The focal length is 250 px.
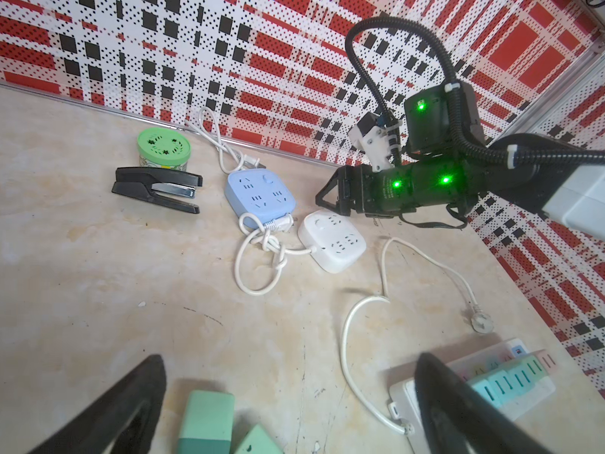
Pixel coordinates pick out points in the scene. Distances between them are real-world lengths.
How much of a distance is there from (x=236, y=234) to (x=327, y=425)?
9.57 inches

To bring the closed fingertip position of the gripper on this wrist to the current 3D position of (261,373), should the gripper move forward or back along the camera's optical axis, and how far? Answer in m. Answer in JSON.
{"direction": "forward", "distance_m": 0.178}

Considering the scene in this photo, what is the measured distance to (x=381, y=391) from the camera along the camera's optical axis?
12.58 inches

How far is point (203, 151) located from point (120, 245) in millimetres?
222

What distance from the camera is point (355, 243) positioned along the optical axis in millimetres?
429

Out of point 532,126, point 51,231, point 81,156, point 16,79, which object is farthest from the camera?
point 532,126

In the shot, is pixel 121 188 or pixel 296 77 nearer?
pixel 121 188

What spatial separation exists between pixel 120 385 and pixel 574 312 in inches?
33.88

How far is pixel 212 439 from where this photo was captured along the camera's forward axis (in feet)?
0.67

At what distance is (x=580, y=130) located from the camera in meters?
0.62

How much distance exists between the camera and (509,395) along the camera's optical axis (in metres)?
0.30

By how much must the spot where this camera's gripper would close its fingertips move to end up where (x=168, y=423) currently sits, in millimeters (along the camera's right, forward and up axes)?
(-111, 122, -109)

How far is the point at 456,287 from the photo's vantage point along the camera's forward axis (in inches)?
20.82

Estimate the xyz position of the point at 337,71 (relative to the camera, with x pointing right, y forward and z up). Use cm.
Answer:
(6.9, 51.6, 29.3)

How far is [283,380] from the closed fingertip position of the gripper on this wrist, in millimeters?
212

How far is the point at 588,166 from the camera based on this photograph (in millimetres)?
223

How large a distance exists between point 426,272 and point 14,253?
60.0cm

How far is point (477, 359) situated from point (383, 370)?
0.15m

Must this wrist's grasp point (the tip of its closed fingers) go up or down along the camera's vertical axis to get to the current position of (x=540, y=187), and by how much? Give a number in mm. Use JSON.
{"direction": "up", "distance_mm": 84}

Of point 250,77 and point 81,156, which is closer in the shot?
point 81,156

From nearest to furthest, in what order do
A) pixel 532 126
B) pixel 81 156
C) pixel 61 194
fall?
1. pixel 61 194
2. pixel 81 156
3. pixel 532 126

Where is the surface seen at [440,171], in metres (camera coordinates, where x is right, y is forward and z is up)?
(0.157, 0.301, 0.059)

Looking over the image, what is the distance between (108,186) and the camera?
0.33 m

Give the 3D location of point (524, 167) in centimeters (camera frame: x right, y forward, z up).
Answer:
(19.8, 23.9, 5.0)

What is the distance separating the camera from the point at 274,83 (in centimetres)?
50.3

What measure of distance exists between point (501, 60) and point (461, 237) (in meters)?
0.38
